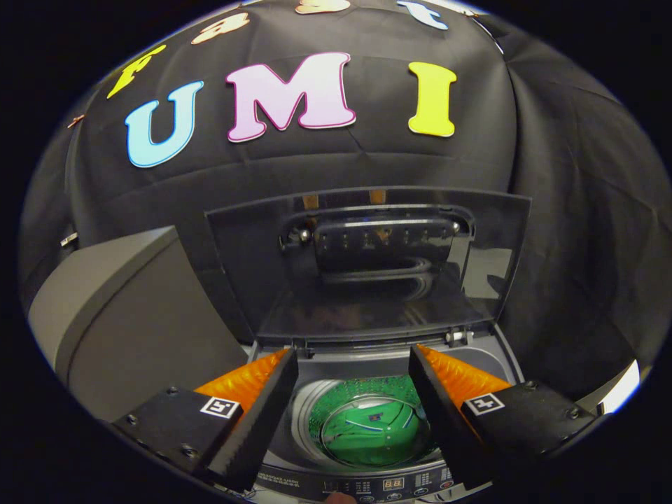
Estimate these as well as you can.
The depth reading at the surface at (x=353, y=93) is 17.9 inches.
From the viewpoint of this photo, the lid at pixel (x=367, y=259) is 8.6 inches away.
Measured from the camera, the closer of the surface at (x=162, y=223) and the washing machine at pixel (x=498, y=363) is the washing machine at pixel (x=498, y=363).
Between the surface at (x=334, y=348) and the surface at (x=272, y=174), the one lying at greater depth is the surface at (x=272, y=174).
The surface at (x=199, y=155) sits 20.0 inches from the camera.
